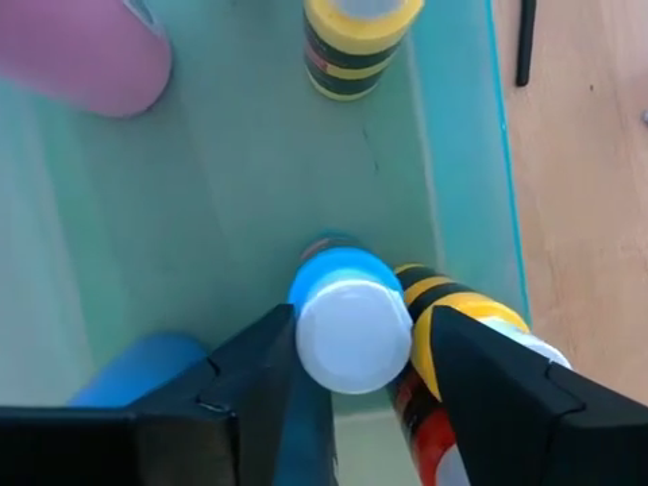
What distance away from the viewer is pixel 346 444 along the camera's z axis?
20.8cm

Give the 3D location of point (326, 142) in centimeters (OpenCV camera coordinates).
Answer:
(0.1, -4.4, 19.3)

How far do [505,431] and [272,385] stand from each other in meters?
0.04

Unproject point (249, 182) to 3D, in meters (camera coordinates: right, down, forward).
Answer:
(-0.033, -0.027, 0.193)

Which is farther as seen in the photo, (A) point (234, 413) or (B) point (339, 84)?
(B) point (339, 84)

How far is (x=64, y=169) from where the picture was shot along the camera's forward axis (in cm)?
19.0

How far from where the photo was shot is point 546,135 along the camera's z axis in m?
0.20

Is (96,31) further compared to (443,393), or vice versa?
(96,31)

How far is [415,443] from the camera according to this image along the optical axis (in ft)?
0.45

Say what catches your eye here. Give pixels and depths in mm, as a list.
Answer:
- blue bottle (350, 328): 97 mm
- orange-and-yellow bottle (439, 293): 137 mm

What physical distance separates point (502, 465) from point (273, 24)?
7.13 inches

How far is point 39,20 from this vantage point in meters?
0.10

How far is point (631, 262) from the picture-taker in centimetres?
20.3

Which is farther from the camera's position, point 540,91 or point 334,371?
point 540,91

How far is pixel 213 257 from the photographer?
7.73 inches

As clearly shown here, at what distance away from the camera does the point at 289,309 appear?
101 millimetres

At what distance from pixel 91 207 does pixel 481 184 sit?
0.17 metres

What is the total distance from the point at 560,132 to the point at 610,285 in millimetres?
75
